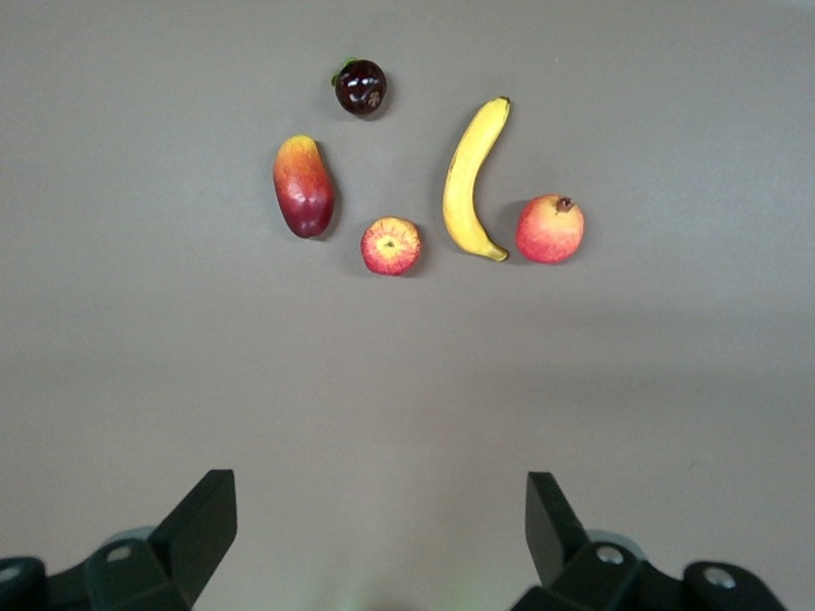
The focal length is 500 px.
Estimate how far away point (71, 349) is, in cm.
68.8
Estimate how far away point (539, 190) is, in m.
0.610
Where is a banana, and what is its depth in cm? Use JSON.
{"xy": [465, 228], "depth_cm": 58.7}
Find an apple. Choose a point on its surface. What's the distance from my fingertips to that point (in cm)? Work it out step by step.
Where the fingertips would meet: pixel (380, 497), depth ~ 16.4 cm
Apple: pixel (550, 222), depth ~ 54.4 cm
Ahead = object depth - fingertip depth = 54.4 - 16.4 = 38.0 cm
Right of the fingertips ~ 16.4 cm
Down from the fingertips ~ -16.0 cm
Straight-line distance = sqrt(ahead**2 + right**2 + down**2) = sqrt(38.0**2 + 16.4**2 + (-16.0)**2) = 44.4 cm
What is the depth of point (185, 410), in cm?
68.9
